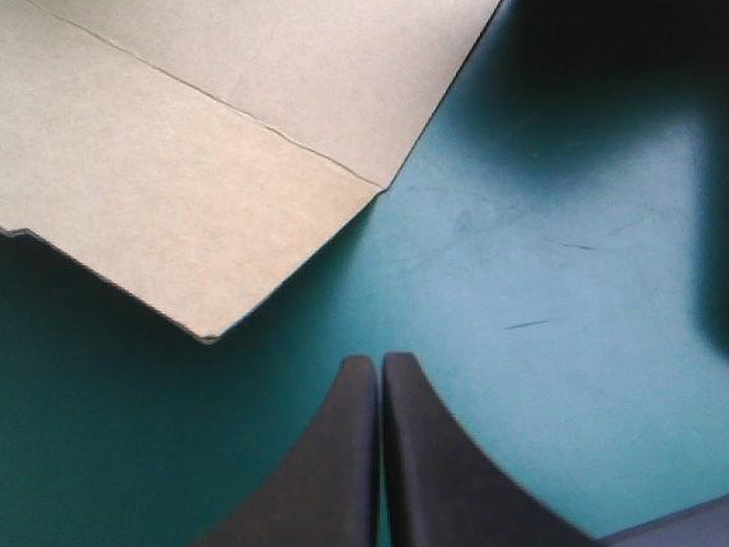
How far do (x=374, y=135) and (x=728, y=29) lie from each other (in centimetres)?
13.7

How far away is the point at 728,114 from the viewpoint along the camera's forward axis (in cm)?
22.2

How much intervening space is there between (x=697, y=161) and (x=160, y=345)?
199 mm

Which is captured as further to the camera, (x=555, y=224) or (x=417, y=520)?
(x=555, y=224)

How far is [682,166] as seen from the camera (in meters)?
0.220

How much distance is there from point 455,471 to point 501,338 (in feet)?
0.457

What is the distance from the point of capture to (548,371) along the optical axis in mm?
210

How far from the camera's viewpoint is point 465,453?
0.272 feet

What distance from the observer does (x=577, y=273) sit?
0.216 m

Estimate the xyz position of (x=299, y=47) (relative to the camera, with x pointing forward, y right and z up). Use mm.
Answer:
(243, -26, 89)

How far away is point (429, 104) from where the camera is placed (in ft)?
0.764

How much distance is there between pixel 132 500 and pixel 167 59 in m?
0.162

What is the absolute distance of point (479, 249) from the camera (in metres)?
0.220

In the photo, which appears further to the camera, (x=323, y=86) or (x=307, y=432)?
(x=323, y=86)

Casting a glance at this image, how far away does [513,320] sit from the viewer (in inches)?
8.44

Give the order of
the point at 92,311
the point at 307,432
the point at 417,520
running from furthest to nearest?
the point at 92,311 → the point at 307,432 → the point at 417,520

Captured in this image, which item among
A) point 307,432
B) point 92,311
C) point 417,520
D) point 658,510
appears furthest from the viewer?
point 92,311

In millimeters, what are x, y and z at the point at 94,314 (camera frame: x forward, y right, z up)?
(228, -96, -14)

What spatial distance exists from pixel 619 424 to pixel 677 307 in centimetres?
4.4

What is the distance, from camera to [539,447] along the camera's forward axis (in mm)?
206

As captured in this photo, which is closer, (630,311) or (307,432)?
(307,432)

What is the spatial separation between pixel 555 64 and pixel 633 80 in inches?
1.12

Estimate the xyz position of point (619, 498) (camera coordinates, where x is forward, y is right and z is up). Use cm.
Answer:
(20.1, 7.9, -7.0)
